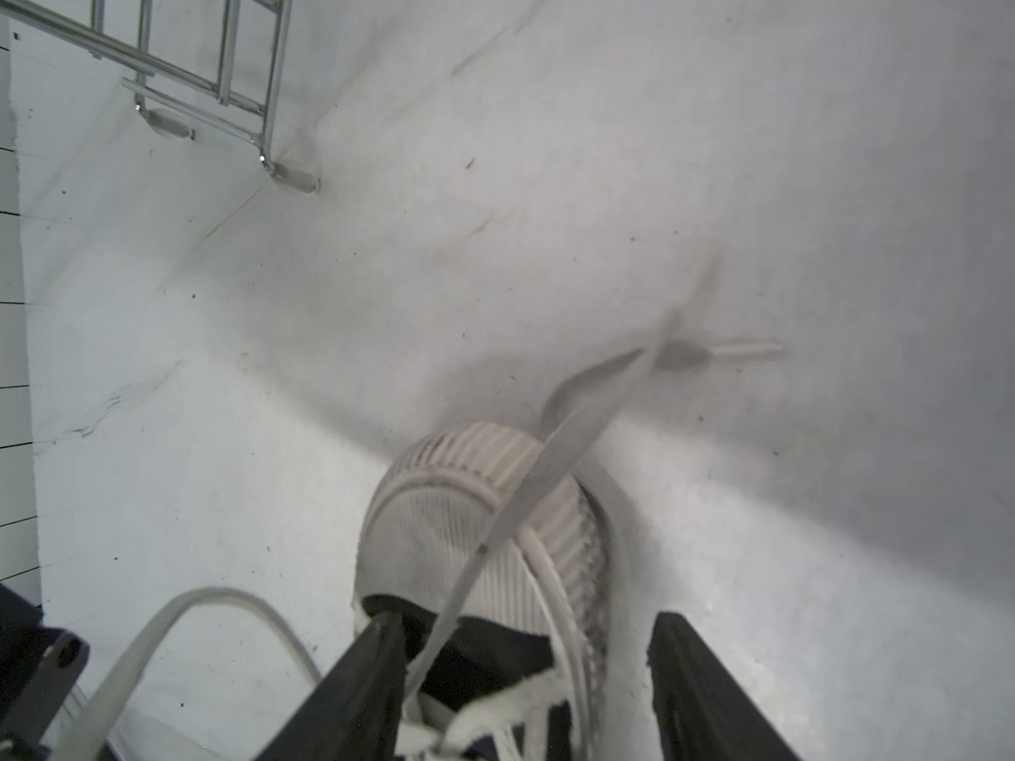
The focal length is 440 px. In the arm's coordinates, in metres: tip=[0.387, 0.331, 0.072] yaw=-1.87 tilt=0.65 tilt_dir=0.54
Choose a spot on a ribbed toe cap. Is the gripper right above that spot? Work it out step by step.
Ribbed toe cap: pixel (460, 525)
Going straight down, the gripper lands at: (564, 601)
Gap right in the image ~ -0.029 m
Gap up in the image ~ 0.014 m
Image right, in the arm's axes = (cos(yaw), sin(yaw)) = (cos(-1.87), sin(-1.87)) = (-0.295, -0.956)
Image up, in the arm's axes = (-sin(yaw), cos(yaw)) = (0.956, -0.295)
Move = gap right * image right + gap up * image up = -0.029 * (-0.295, -0.956) + 0.014 * (0.956, -0.295) = (0.022, 0.024) m
Target = tip + move = (0.387, 0.331) + (0.022, 0.024) = (0.409, 0.355) m
Distance to move = sqrt(0.022**2 + 0.024**2) = 0.033 m
Lined up (within 0.02 m)? 0.033 >= 0.02, so no
